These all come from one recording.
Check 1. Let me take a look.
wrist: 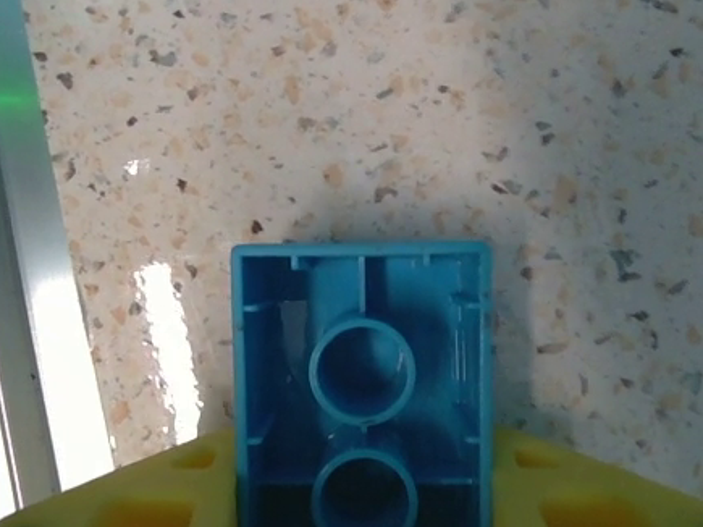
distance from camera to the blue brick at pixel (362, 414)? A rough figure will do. 0.08 m
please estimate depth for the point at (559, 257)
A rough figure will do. 0.10 m
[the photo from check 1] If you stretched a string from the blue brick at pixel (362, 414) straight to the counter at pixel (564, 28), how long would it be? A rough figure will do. 0.07 m
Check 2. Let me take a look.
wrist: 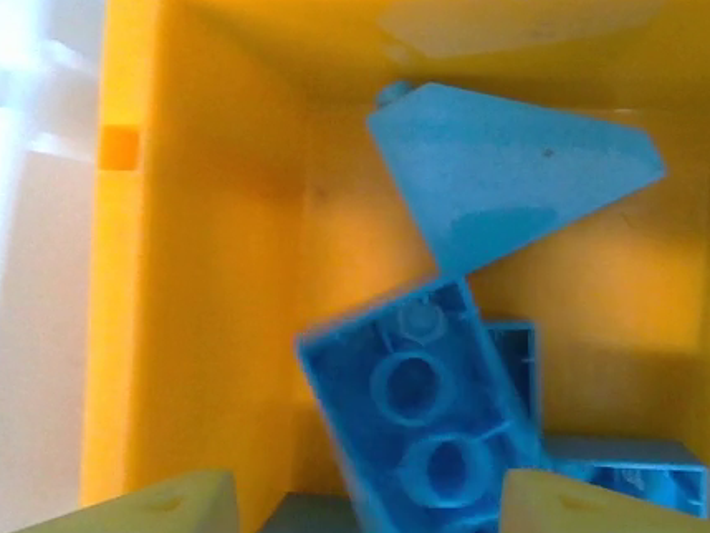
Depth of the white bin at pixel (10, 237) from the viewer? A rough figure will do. 0.10 m
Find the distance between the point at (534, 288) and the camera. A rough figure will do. 0.15 m
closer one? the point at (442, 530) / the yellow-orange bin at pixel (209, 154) The yellow-orange bin at pixel (209, 154)
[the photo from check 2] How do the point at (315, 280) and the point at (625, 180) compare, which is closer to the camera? The point at (625, 180)
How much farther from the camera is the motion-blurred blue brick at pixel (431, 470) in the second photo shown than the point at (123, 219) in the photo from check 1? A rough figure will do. 0.03 m
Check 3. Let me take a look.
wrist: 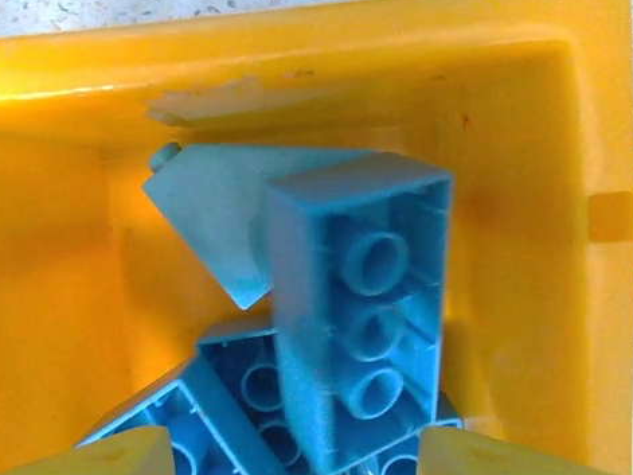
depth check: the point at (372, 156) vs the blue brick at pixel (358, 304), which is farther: The point at (372, 156)
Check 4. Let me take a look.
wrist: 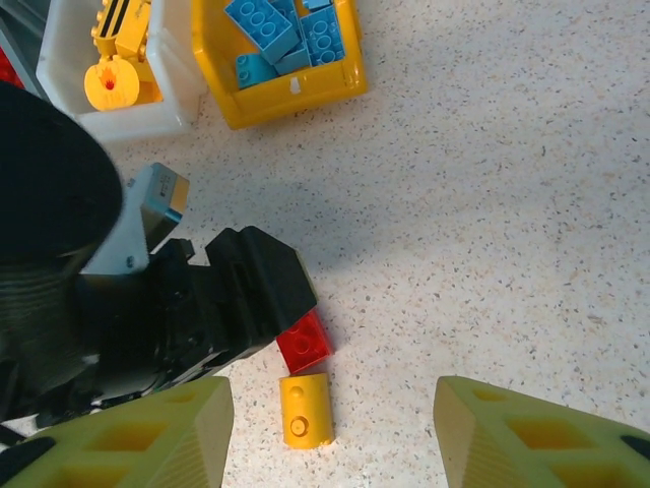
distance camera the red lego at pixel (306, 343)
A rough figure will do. 0.28 m
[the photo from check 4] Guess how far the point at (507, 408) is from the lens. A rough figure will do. 0.07 m
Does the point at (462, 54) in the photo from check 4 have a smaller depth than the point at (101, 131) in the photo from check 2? No
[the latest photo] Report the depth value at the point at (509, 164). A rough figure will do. 0.30 m
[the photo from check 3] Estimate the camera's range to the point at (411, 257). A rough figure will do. 0.10 m
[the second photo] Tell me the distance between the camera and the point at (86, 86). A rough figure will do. 0.11 m
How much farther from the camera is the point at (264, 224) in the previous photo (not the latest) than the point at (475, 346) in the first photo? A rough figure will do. 0.04 m
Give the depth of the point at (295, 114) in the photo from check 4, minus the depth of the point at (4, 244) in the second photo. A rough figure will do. 0.25 m
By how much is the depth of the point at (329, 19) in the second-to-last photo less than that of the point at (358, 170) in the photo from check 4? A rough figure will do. 0.25 m
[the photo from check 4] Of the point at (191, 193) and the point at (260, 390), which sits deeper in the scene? The point at (191, 193)
